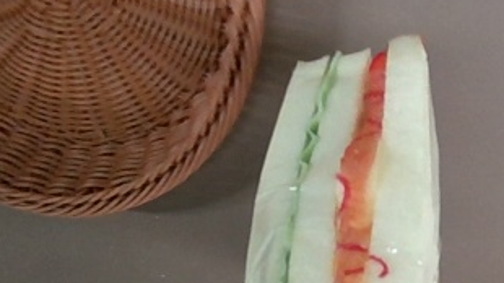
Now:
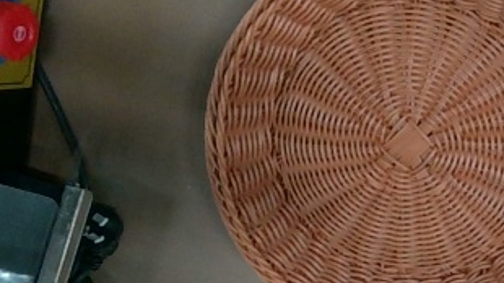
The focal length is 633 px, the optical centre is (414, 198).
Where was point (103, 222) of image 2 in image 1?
out of view
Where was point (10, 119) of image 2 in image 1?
out of view
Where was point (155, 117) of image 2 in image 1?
out of view
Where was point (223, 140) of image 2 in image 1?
out of view
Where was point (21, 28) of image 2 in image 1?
out of view
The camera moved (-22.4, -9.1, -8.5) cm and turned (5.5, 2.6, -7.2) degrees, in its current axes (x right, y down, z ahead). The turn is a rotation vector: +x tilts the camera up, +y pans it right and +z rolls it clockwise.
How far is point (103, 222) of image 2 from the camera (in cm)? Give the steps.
Same point in image 1: out of view, so can't triangulate
Depth by eye ~ 51.4 cm
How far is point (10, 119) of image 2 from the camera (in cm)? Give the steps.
Same point in image 1: out of view, so can't triangulate
Depth by eye ~ 49.2 cm
